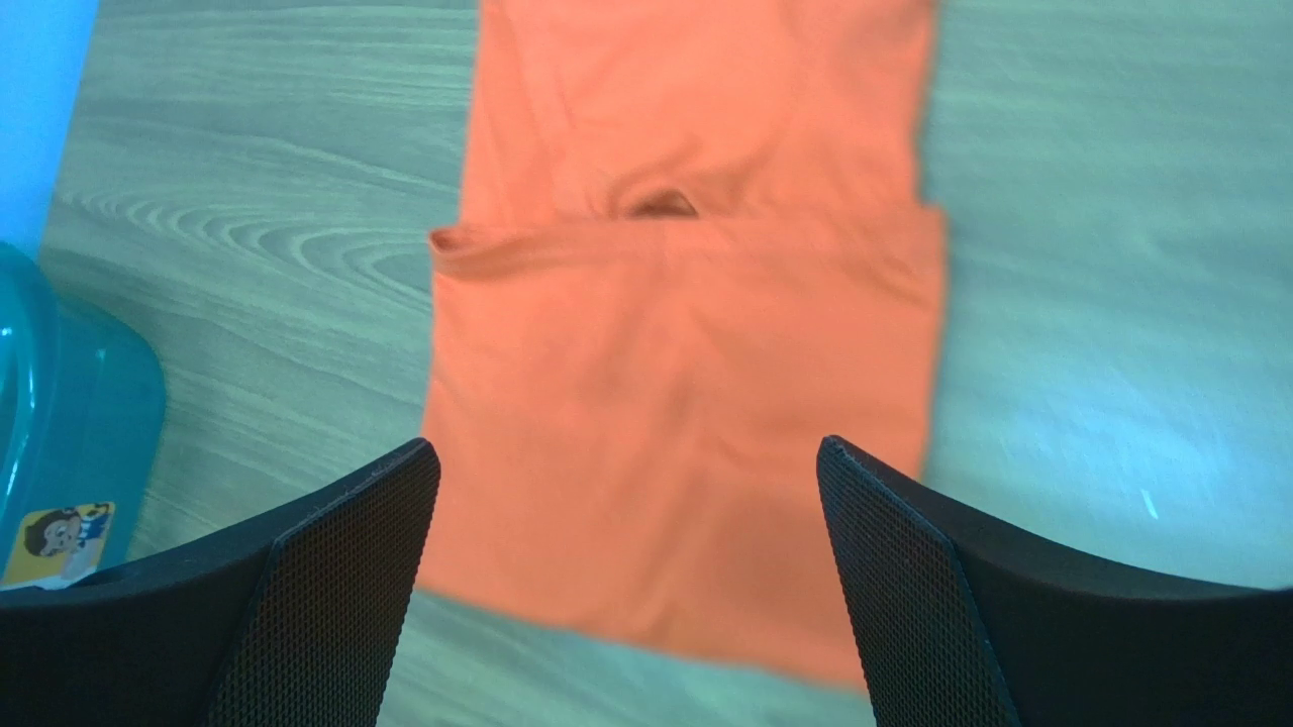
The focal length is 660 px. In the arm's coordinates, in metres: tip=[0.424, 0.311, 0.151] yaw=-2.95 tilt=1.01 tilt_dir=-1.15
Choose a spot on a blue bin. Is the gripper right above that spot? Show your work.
Blue bin: pixel (62, 380)
Going straight down, the gripper lands at: (745, 448)
Gap right in the image ~ -0.345 m
Gap up in the image ~ 0.038 m
Image right, in the arm's axes = (cos(yaw), sin(yaw)) = (cos(-2.95), sin(-2.95)) = (-0.982, -0.190)
Image up, in the arm's axes = (-sin(yaw), cos(yaw)) = (0.190, -0.982)
Move = gap right * image right + gap up * image up = -0.345 * (-0.982, -0.190) + 0.038 * (0.190, -0.982) = (0.346, 0.028) m
Goal = tip + move = (0.424, 0.311) + (0.346, 0.028) = (0.770, 0.339) m
Length of the move = sqrt(0.346**2 + 0.028**2) = 0.347 m
Lined up (within 0.02 m)? 0.347 >= 0.02, so no
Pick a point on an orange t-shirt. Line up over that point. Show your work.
Orange t-shirt: pixel (683, 455)
Going straight down, the gripper lands at: (745, 448)
Gap right in the image ~ -0.026 m
Gap up in the image ~ -0.002 m
Image right, in the arm's axes = (cos(yaw), sin(yaw)) = (cos(-2.95), sin(-2.95)) = (-0.982, -0.190)
Image up, in the arm's axes = (-sin(yaw), cos(yaw)) = (0.190, -0.982)
Move = gap right * image right + gap up * image up = -0.026 * (-0.982, -0.190) + (-0.002) * (0.190, -0.982) = (0.025, 0.007) m
Goal = tip + move = (0.424, 0.311) + (0.025, 0.007) = (0.449, 0.318) m
Length of the move = sqrt(0.025**2 + 0.007**2) = 0.026 m
Already lined up (within 0.02 m)? 0.026 >= 0.02, so no
